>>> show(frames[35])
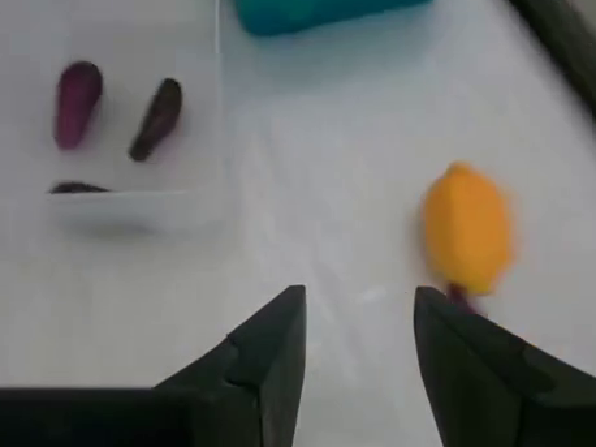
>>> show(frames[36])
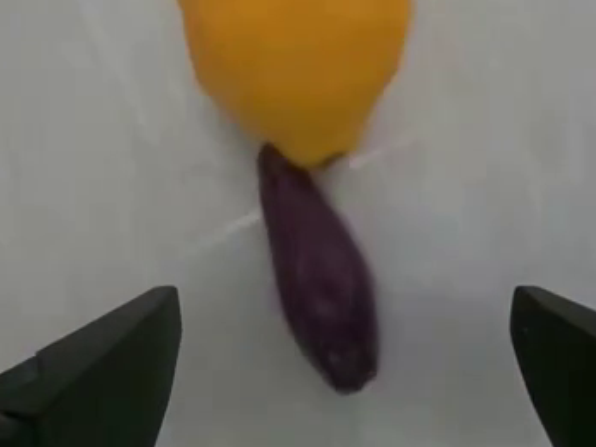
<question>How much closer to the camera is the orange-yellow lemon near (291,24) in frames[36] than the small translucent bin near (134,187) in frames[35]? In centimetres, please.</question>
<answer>17.3</answer>
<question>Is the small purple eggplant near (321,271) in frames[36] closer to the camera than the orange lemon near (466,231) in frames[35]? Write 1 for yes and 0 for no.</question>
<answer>1</answer>
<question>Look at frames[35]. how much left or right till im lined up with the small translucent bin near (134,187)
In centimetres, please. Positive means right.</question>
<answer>-13.3</answer>
